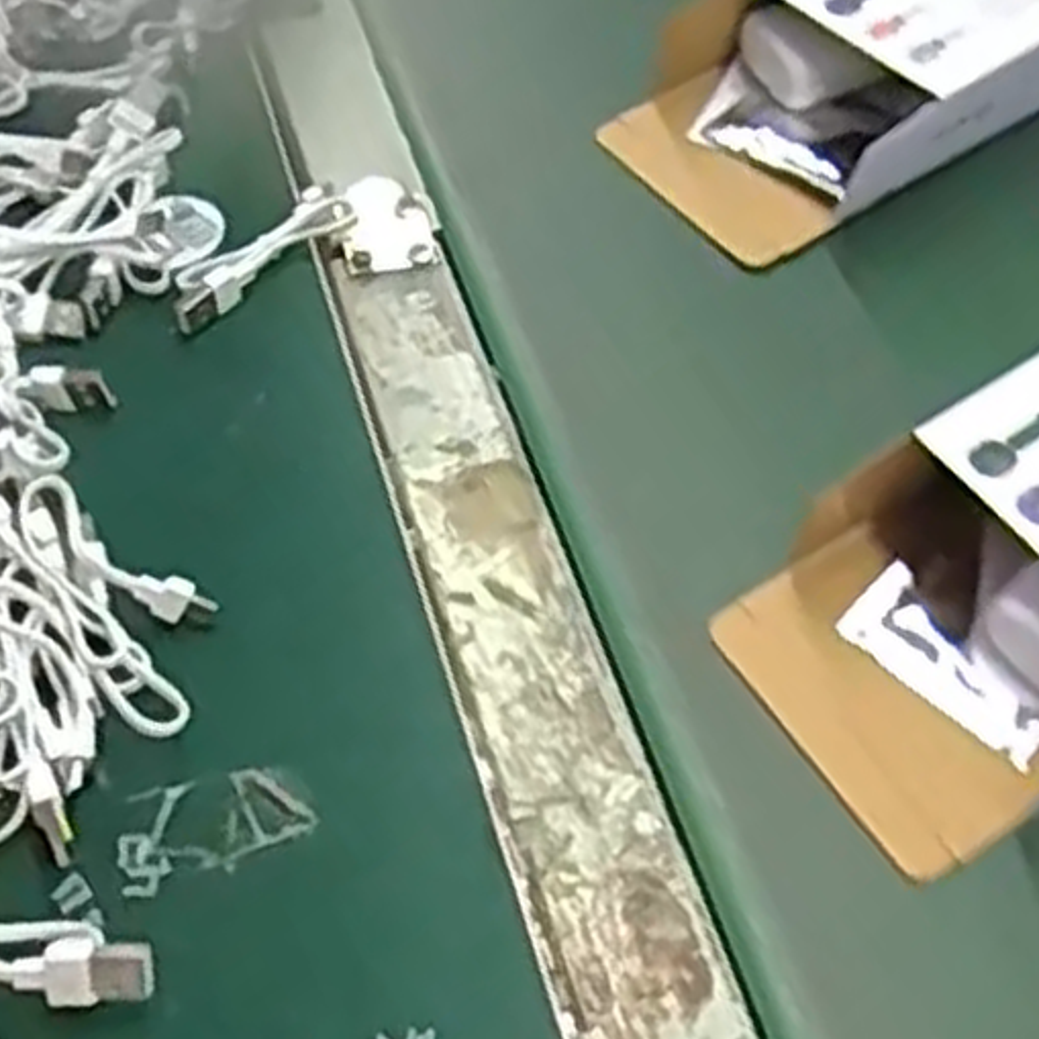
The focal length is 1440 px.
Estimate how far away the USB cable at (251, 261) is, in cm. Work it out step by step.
Opposite edges: (174, 314), (345, 200)
Physical size ≈ 6.8 cm
Size in the image = √((345 - 174)² + (314 - 200)²) = 206 px
Distance = focal length · physical size / size in the image = 1440 · 6.8 / 206 = 47.5 cm
